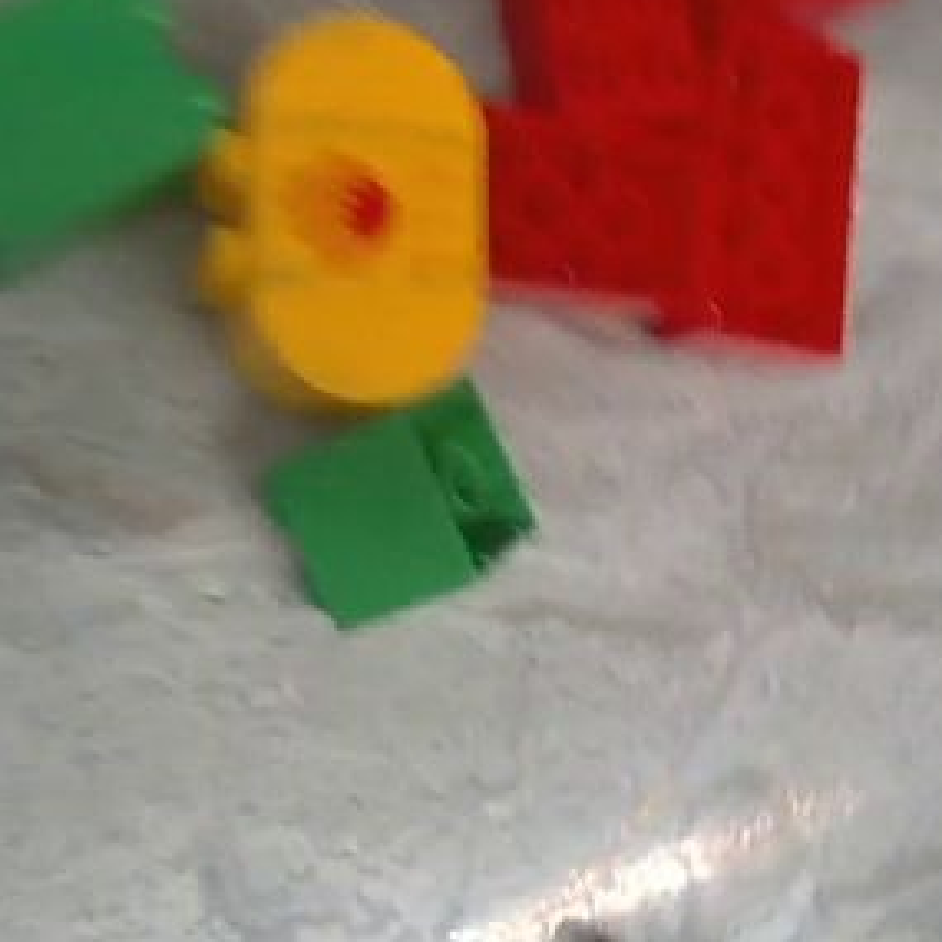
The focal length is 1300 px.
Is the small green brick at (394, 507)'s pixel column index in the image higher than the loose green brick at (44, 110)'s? yes
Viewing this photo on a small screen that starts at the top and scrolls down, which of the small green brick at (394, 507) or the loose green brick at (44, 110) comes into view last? the small green brick
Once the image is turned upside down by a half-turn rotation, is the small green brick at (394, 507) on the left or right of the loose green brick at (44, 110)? left
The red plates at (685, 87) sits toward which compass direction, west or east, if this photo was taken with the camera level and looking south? west
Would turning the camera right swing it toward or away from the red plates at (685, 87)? toward
